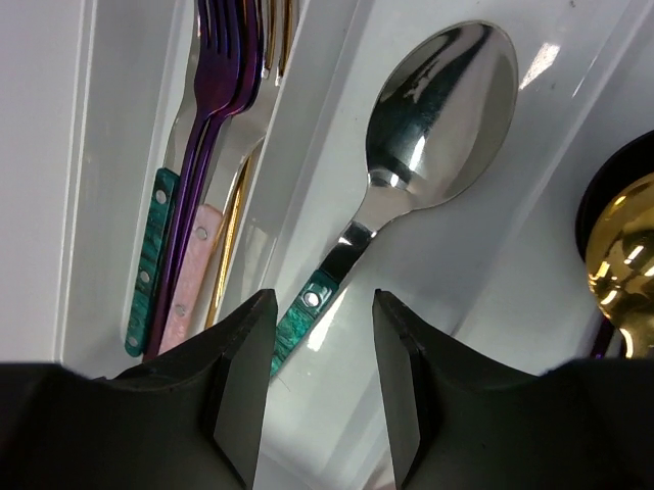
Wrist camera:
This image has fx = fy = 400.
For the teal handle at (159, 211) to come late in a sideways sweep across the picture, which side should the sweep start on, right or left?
right
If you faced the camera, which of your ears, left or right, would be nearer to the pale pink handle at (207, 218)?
right
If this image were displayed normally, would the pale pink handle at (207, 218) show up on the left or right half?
left
